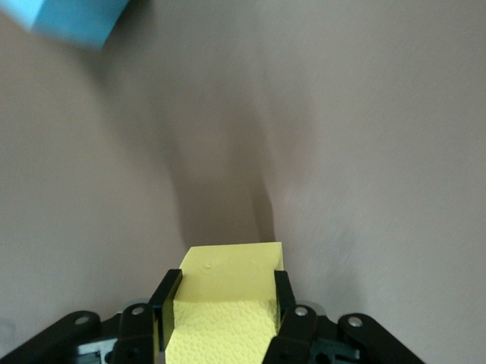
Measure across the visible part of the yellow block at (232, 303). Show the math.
True size ≈ 4.6 cm
Opposite edges: (174, 303), (276, 303)
Size in pixels = 276 - 174 = 102 px
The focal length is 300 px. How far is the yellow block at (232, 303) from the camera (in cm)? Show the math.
Depth = focal length * true size / size in pixels = 300 * 4.6 / 102 = 13.5 cm
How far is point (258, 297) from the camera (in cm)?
13.0
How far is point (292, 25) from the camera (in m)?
0.179
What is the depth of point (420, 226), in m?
0.204
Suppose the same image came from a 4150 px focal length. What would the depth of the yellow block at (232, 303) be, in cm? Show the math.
Depth = focal length * true size / size in pixels = 4150 * 4.6 / 102 = 187.2 cm
